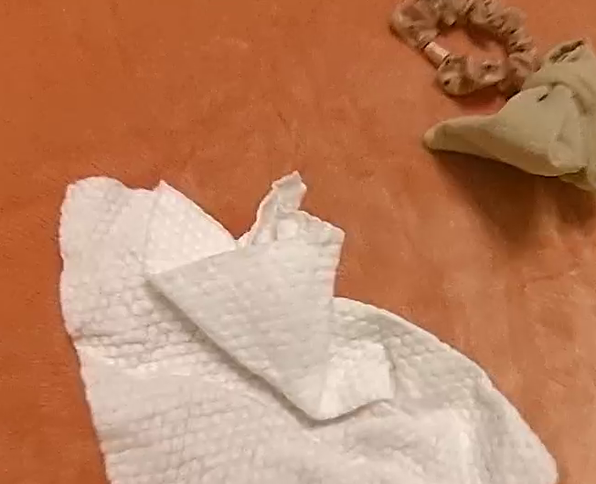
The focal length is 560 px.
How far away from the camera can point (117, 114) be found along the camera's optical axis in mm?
198

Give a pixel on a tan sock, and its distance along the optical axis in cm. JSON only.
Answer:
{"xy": [545, 121], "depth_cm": 19.5}

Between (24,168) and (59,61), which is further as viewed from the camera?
(59,61)

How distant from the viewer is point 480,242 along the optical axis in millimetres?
210

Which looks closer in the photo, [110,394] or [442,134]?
[110,394]

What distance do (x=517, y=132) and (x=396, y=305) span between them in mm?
76

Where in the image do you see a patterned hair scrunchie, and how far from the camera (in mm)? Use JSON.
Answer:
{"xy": [462, 39], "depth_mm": 265}

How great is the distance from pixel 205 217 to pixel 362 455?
90 mm

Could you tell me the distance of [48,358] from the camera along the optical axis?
155 mm

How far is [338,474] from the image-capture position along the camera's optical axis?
0.15 m

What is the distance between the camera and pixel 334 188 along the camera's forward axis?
0.672ft

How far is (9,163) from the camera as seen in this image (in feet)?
0.59

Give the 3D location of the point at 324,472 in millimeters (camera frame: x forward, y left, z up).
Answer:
(153, -7, -66)

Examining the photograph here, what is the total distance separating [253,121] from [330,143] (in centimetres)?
3.0

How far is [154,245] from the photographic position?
6.79 inches

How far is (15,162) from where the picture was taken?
0.593 feet

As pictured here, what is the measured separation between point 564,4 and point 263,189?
25.5 centimetres

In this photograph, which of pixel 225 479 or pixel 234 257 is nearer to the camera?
pixel 225 479

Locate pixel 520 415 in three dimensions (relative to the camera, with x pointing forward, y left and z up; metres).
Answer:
(0.180, -0.078, -0.060)

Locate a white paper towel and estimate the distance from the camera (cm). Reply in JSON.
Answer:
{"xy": [299, 414], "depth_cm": 16.0}
